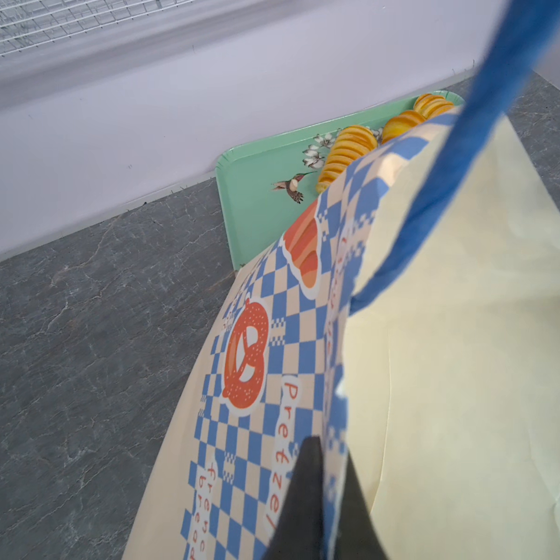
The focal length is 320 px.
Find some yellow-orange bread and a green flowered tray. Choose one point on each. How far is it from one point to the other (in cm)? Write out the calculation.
Yellow-orange bread: at (400, 121), depth ≈ 47.9 cm
Green flowered tray: at (260, 211), depth ≈ 48.8 cm
Offset in the image plane ≈ 24.8 cm
Depth offset = 48.8 - 47.9 = 0.9 cm
Straight-line distance = √(offset in the image plane² + depth offset²) = √(24.8² + 0.9²) = 24.8 cm
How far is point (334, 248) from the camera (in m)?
0.106
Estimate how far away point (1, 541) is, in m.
0.326
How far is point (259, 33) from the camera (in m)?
0.441
